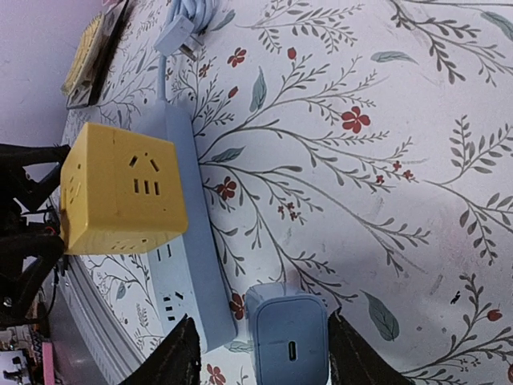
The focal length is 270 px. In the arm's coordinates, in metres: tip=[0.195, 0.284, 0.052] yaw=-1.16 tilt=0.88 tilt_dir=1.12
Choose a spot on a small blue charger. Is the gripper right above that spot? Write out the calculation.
Small blue charger: pixel (290, 341)
Where the gripper would land: (261, 330)
Gap right in the image: about 0.012 m
Gap up in the image: about -0.003 m
Image right, in the arm's axes = (cos(yaw), sin(yaw)) = (cos(-1.16), sin(-1.16)) = (0.399, -0.917)
Image up, in the arm's axes = (-sin(yaw), cos(yaw)) = (0.917, 0.399)
Move = gap right * image right + gap up * image up = 0.012 * (0.399, -0.917) + (-0.003) * (0.917, 0.399) = (0.002, -0.012) m
Goal = tip + move = (0.195, 0.284) + (0.002, -0.012) = (0.197, 0.272) m
Length of the move = sqrt(0.002^2 + (-0.012)^2) = 0.012 m
Lined up (within 0.02 m)? 0.012 < 0.02, so yes
